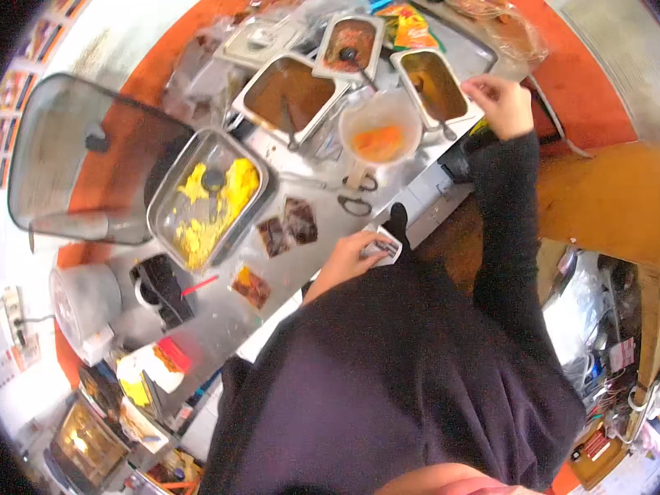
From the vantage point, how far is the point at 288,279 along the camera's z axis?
557 mm

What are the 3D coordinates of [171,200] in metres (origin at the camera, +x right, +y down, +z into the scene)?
(-0.390, -0.114, 0.521)

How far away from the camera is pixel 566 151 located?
53.5 cm

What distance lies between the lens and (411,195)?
1314mm

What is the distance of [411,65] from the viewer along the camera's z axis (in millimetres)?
425

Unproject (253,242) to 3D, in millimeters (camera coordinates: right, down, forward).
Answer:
(-171, -11, 545)

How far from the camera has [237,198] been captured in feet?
1.575

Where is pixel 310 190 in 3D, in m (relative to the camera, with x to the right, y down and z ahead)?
(-0.041, -0.120, 0.527)

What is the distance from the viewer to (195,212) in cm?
54.7

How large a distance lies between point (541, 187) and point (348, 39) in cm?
70.7

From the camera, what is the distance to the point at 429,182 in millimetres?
1310

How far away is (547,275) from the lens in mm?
522

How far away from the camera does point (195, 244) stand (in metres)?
0.544
